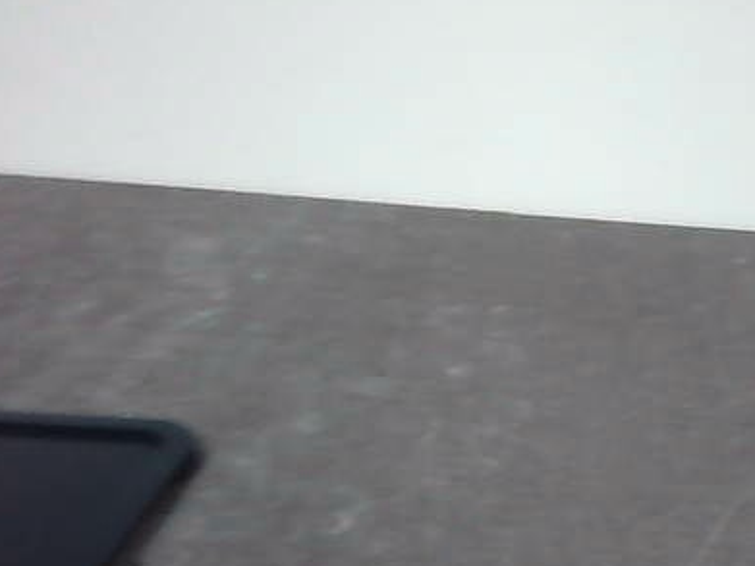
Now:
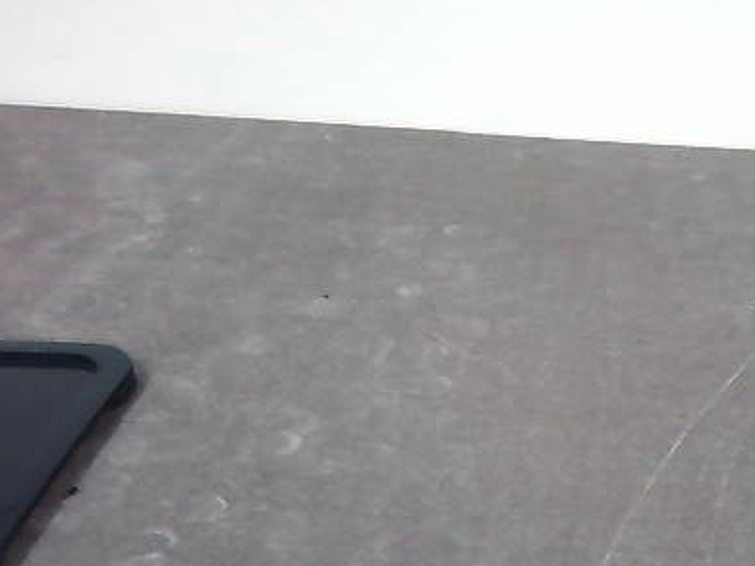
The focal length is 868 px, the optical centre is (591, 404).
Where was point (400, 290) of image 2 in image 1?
[450, 370]
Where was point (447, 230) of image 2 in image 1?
[494, 311]
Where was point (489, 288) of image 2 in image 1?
[534, 370]
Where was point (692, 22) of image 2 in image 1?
[734, 112]
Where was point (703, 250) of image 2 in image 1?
[743, 334]
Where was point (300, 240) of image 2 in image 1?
[355, 319]
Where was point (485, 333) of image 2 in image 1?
[529, 415]
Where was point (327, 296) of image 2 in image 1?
[379, 375]
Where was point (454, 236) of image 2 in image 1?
[501, 317]
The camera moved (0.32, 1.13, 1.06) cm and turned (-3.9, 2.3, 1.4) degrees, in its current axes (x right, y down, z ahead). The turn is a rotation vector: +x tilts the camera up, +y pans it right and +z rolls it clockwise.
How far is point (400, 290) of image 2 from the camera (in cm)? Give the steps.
In image 1: (450, 370)
Lens distortion: small
Corrected for the turn = (450, 370) rotated by (3.9, -2.3, -1.4) degrees = (412, 314)
Disparity in y = 314 - 290 = 24 px
Pixels from centre = 314 - 404 = -90 px
Depth = (focal length * move down - pixels from centre * move ahead) / disparity = (868 * 1.13 - (-90) * 1.06) / 24 = (980.84 - (-95.4)) / 24 = 1076.24 / 24 = 44.8 cm
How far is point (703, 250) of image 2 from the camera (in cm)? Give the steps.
In image 1: (743, 334)
Lens distortion: small
Corrected for the turn = (743, 334) rotated by (3.9, -2.3, -1.4) degrees = (706, 271)
Disparity in y = 271 - 250 = 21 px
Pixels from centre = 271 - 404 = -133 px
Depth = (focal length * move down - pixels from centre * move ahead) / disparity = (868 * 1.13 - (-133) * 1.06) / 21 = (980.84 - (-140.98)) / 21 = 1121.82 / 21 = 53.4 cm
